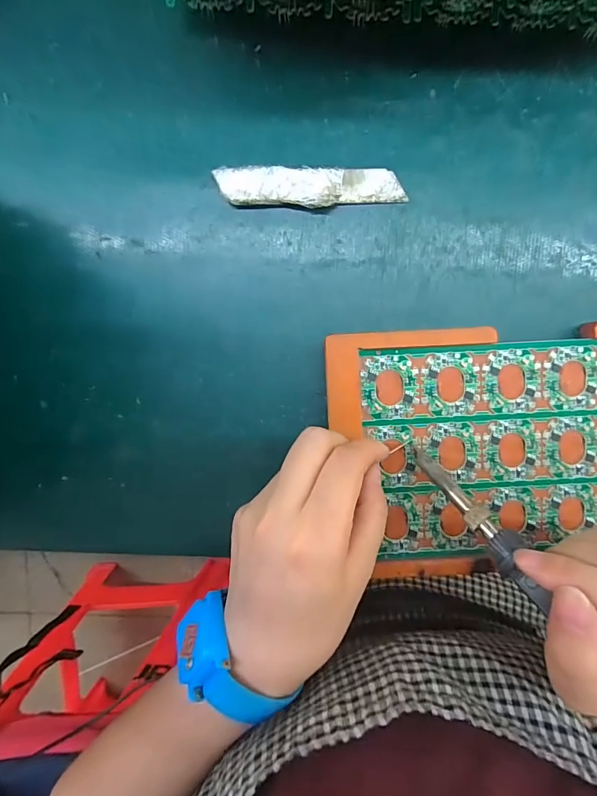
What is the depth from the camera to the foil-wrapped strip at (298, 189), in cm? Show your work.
Edges: (217, 186), (404, 191)
True size across the view ≈ 10.2 cm
Apparent size = √((404 - 217)² + (191 - 186)²) = 187 px
Focal length ≈ 410 px
Depth = focal length · true size / apparent size = 410 · 10.2 / 187 = 22.4 cm
